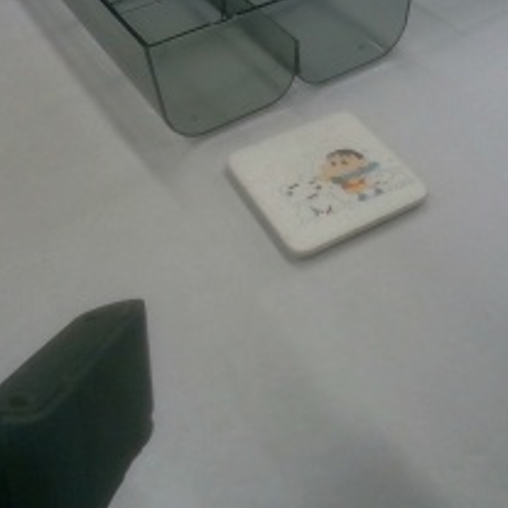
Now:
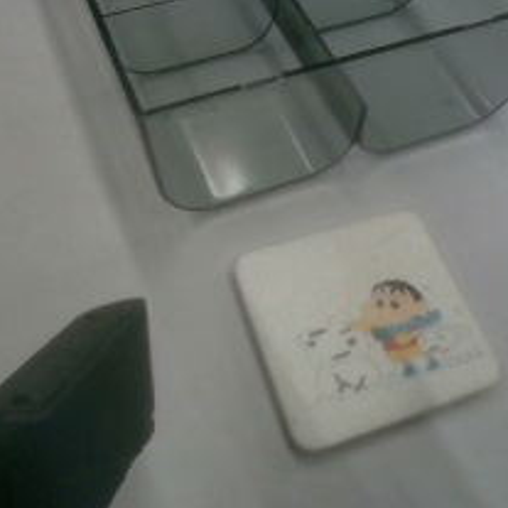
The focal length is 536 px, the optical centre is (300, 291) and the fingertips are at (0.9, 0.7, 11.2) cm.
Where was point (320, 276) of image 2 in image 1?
[288, 155]
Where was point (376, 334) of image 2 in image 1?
[334, 181]
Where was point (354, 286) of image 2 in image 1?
[313, 156]
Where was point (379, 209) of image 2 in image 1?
[322, 117]
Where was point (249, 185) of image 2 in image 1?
[225, 113]
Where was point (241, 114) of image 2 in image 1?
[211, 50]
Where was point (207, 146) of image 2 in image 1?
[192, 77]
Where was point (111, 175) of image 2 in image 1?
[123, 132]
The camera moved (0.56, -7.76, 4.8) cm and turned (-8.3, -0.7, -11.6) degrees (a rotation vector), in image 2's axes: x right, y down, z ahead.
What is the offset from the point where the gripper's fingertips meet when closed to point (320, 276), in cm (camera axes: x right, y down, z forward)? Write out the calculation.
In image 1: (288, 155)
Lens distortion: small
With the camera's turn undone = (288, 155) rotated by (8.3, 0.7, 11.6) degrees = (331, 70)
Parallax in y = 70 − 276 = -206 px
Pixels from centre = 70 − 291 = -221 px
Depth = (focal length × move down − pixels from centre × move ahead) / parallax = (536 × (-7.76) − (-221) × 4.8) / (-206) = (-4159.36 − (-1060.8)) / (-206) = -3098.56 / (-206) = 15.0 cm
Right of the camera = (x − centre x) × depth / focal length = (320 − 300) × 15.0 / 536 = 0.6 cm
Down from the camera = (y − centre y) × depth / focal length = (276 − 291) × 15.0 / 536 = -0.4 cm
Offset = (right, down, depth) − fingertips = (0.6, -0.4, 15.0) − (0.9, 0.7, 11.2) = (-0.3, -1.1, 3.8) cm
If I closed now, would that point be between the fingertips? no
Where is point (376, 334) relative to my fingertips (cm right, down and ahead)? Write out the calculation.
In image 1: (334, 181)
Lens distortion: small
With the camera's turn undone = (334, 181) rotated by (8.3, 0.7, 11.6) degrees = (372, 108)
Parallax in y = 108 − 334 = -226 px
Pixels from centre = 108 − 291 = -183 px
Depth = (focal length × move down − pixels from centre × move ahead) / parallax = (536 × (-7.76) − (-183) × 4.8) / (-226) = (-4159.36 − (-878.4)) / (-226) = -3280.96 / (-226) = 14.5 cm
Right of the camera = (x − centre x) × depth / focal length = (376 − 300) × 14.5 / 536 = 2.1 cm
Down from the camera = (y − centre y) × depth / focal length = (334 − 291) × 14.5 / 536 = 1.2 cm
Offset = (right, down, depth) − fingertips = (2.1, 1.2, 14.5) − (0.9, 0.7, 11.2) = (1.2, 0.5, 3.3) cm
If I closed now, would that point be between the fingertips? no
